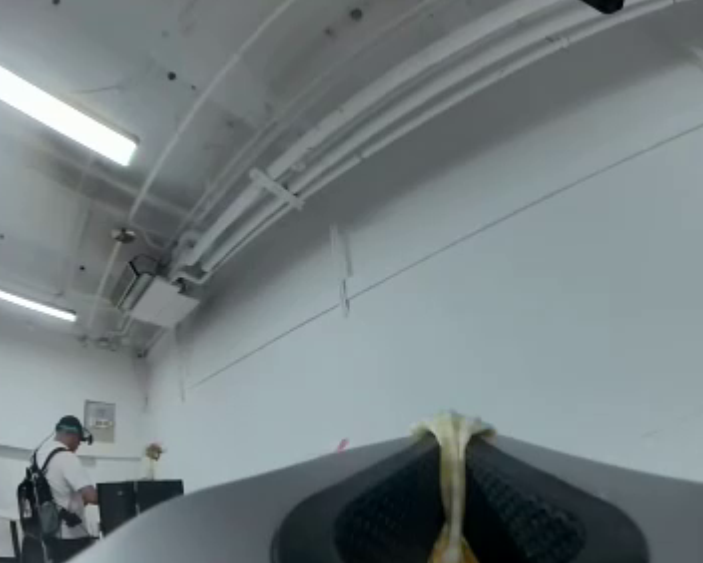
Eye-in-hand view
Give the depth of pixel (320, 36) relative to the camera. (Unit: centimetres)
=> About 186.8 cm.
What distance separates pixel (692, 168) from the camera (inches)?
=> About 27.7 in.
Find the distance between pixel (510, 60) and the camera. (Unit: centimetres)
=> About 114.2 cm.
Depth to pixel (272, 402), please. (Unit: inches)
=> About 81.0 in.
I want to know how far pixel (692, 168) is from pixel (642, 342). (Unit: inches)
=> About 32.5 in.
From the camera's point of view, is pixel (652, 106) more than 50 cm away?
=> Yes.
